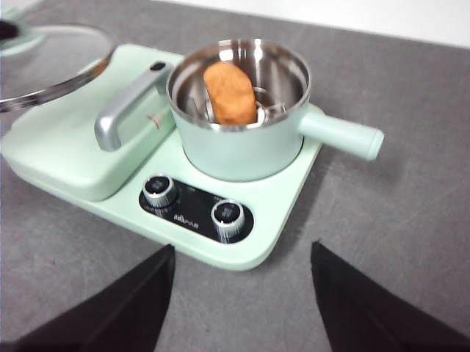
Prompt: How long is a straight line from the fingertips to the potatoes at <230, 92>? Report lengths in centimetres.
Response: 25.9 centimetres

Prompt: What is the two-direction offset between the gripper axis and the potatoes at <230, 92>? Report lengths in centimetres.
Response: left: 1.2 centimetres and up: 2.7 centimetres

